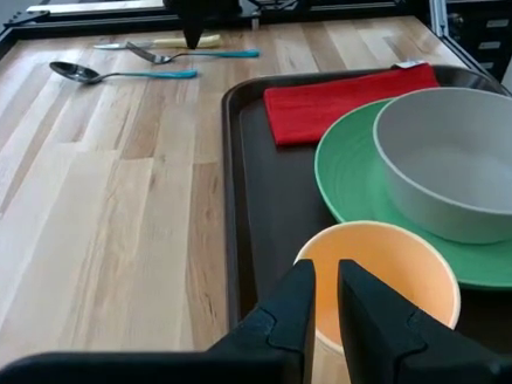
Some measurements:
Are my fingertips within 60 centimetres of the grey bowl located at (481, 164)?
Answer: Yes
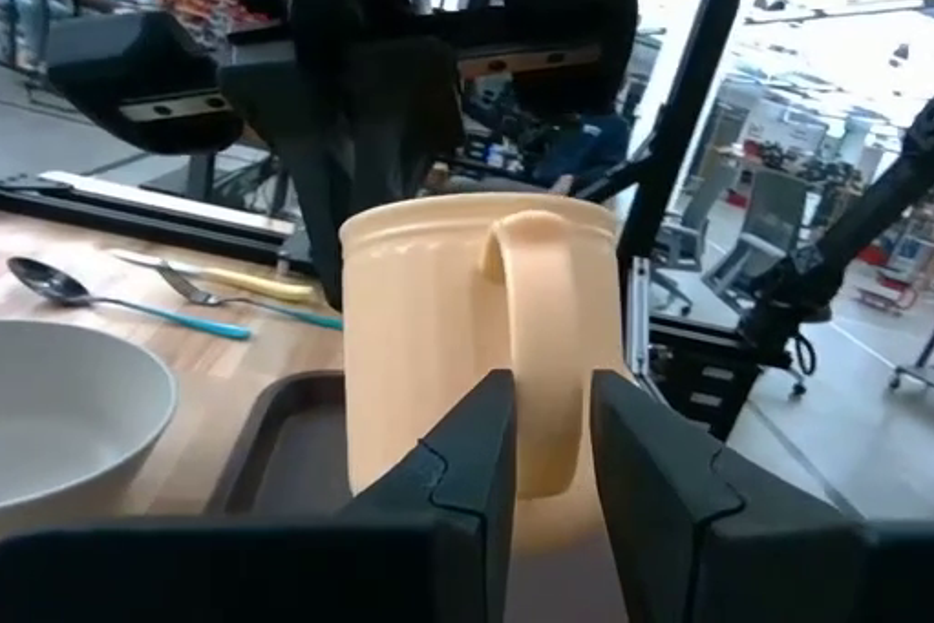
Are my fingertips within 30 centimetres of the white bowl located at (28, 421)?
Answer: No
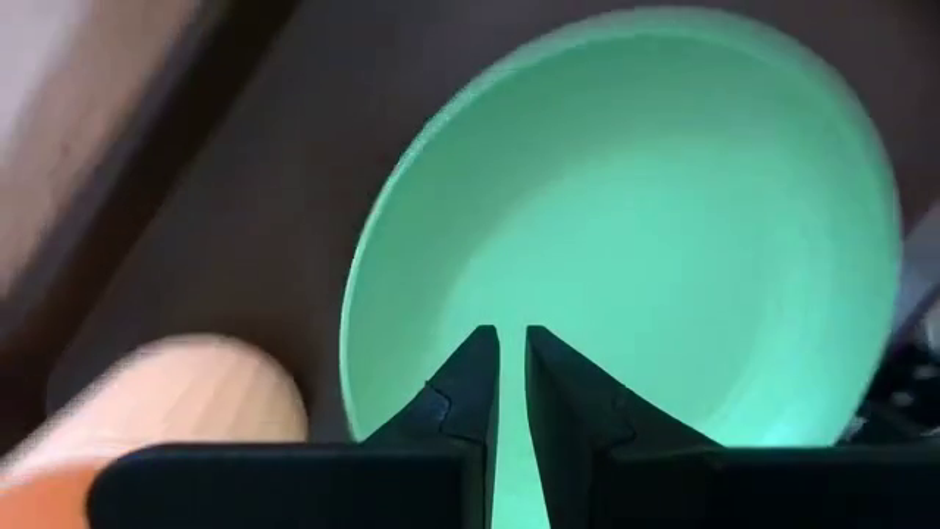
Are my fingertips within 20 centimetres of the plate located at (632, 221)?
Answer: Yes
